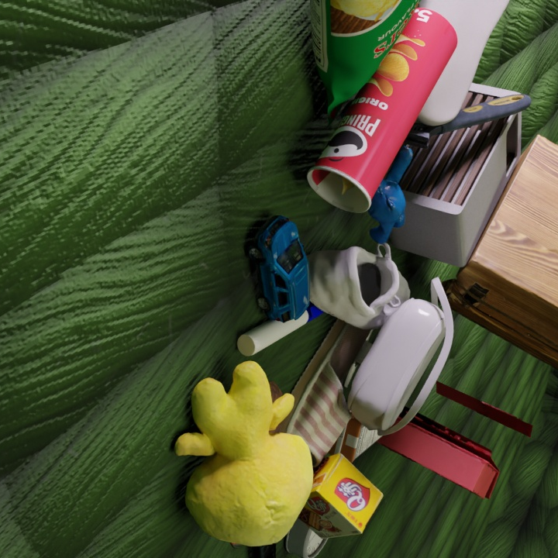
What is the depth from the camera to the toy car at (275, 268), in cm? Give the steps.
Opposite edges: (273, 216), (292, 320)
Real size parallel to the image plane ~ 10.6 cm
Apparent size = sqrt((292 - 273)**2 + (320 - 216)**2) = 106 px
Focal length ~ 710 px
Depth = focal length * real size / apparent size = 710 * 10.6 / 106 = 71.0 cm
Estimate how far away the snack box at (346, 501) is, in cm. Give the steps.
Opposite edges: (358, 469), (320, 536)
Real size parallel to the image plane ~ 10.0 cm
Apparent size = sqrt((358 - 320)**2 + (536 - 469)**2) = 77 px
Depth = focal length * real size / apparent size = 710 * 10.0 / 77 = 92.2 cm
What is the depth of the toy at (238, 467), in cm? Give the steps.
Opposite edges: (245, 361), (245, 546)
Real size parallel to the image plane ~ 18.4 cm
Apparent size = 546 - 361 = 185 px
Depth = focal length * real size / apparent size = 710 * 18.4 / 185 = 70.6 cm
